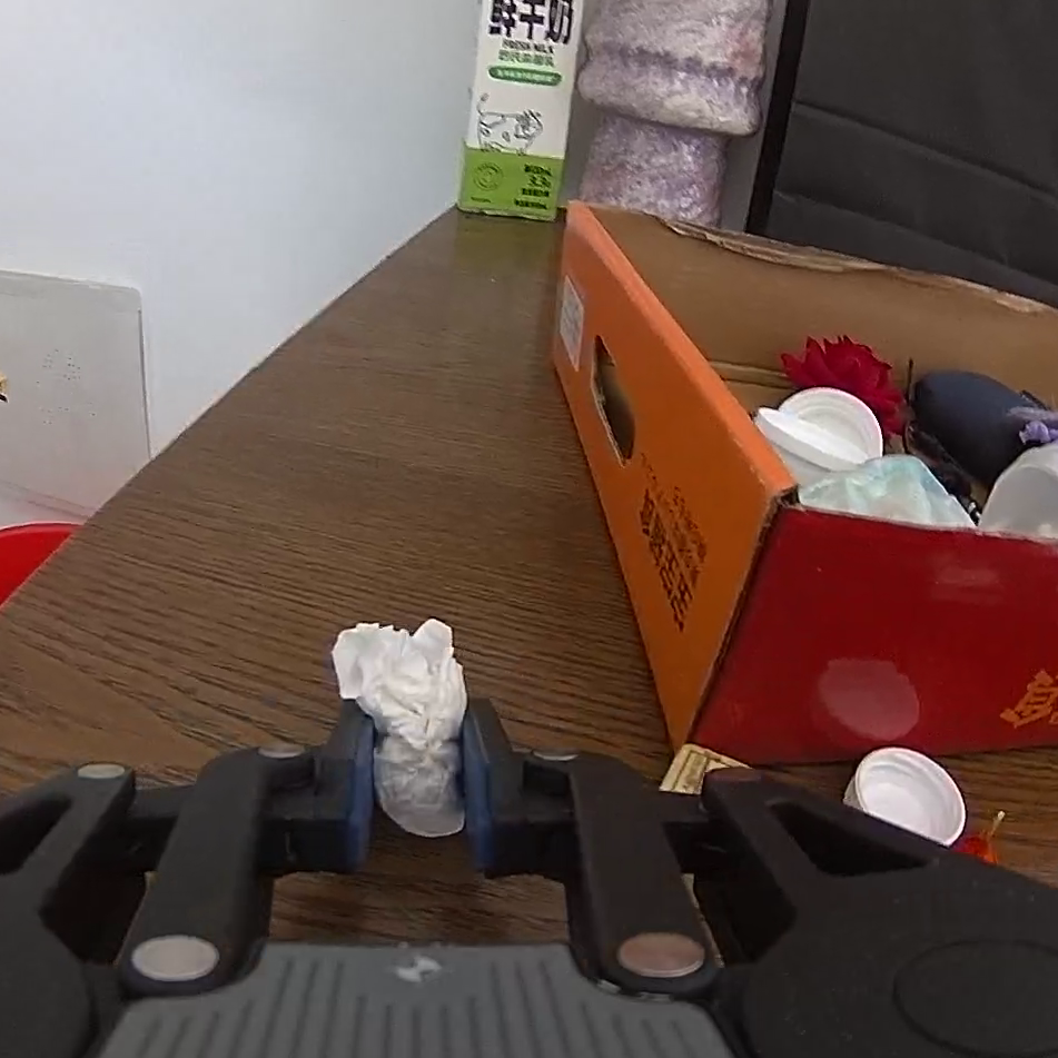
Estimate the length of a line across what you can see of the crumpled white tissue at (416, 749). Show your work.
Actual size ≈ 3.7 cm
Edges: (389, 626), (436, 837)
Size in the image = √((436 − 389)² + (837 − 626)²) = 216 px
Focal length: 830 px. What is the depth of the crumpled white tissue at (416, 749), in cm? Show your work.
Distance from the camera = focal length × actual size ÷ size in the image = 830 × 3.7 ÷ 216 = 14.2 cm
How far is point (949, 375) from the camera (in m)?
0.329
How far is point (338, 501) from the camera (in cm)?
25.2
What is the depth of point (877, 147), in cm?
46.4
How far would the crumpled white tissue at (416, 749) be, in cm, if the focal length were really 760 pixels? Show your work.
Distance from the camera = focal length × actual size ÷ size in the image = 760 × 3.7 ÷ 216 = 13.0 cm
